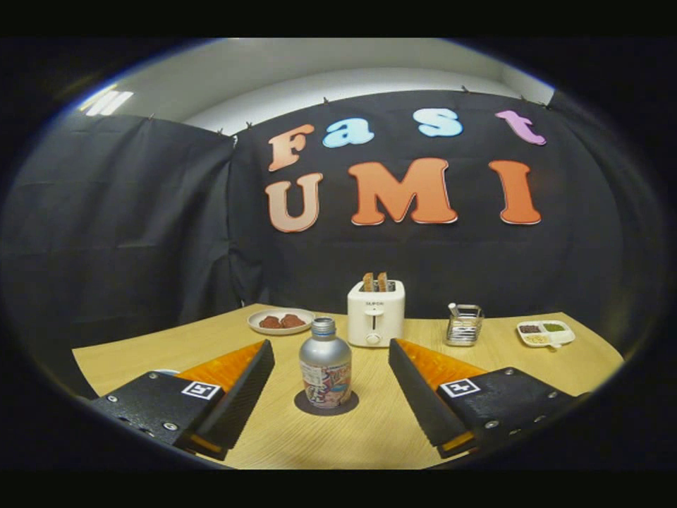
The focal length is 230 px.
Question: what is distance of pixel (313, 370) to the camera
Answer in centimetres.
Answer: 24.4 cm.

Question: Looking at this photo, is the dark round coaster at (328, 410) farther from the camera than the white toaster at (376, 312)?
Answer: No.

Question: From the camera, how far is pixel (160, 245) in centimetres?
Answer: 74.1 cm.

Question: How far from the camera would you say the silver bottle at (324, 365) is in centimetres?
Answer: 24.0 cm.

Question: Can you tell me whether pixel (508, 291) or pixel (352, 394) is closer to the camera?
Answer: Pixel (352, 394).

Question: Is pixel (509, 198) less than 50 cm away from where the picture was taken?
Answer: No.

